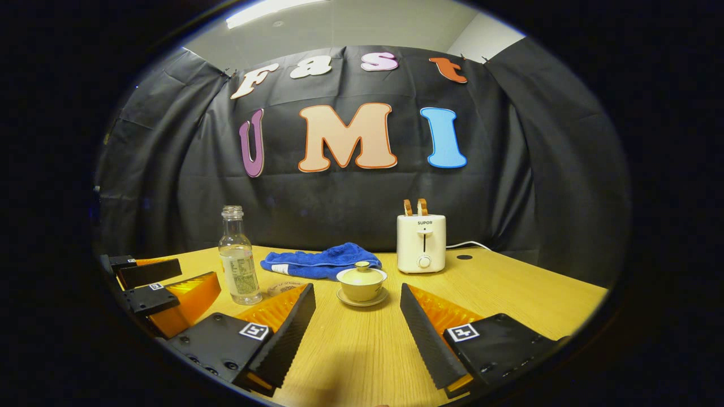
In camera coordinates, pixel (464, 219) has a depth of sixty-three centimetres.
In camera coordinates, pixel (336, 317) has a depth of twenty-five centimetres.
In camera coordinates, pixel (373, 79) has a depth of sixty-four centimetres.
In camera coordinates, pixel (302, 293) has a depth of twelve centimetres.
In camera coordinates, pixel (386, 213) has a depth of sixty-eight centimetres.
In camera coordinates, pixel (322, 330) has a depth of twenty-one centimetres.
